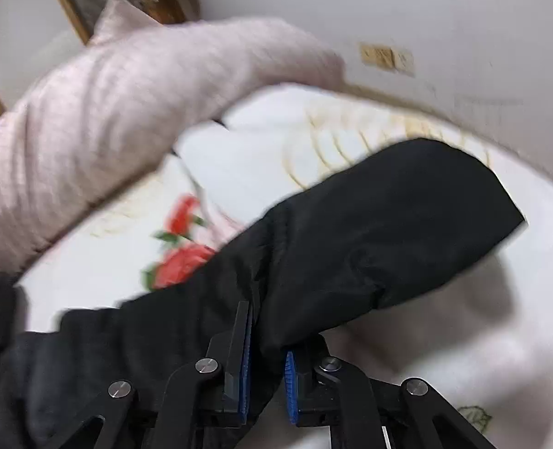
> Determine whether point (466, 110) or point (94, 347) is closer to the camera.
Point (94, 347).
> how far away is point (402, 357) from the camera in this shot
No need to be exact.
137 mm.
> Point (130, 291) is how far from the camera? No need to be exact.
274 mm.
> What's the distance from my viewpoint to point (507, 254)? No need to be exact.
133 mm.
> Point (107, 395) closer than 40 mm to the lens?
No.
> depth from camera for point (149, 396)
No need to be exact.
64 mm.
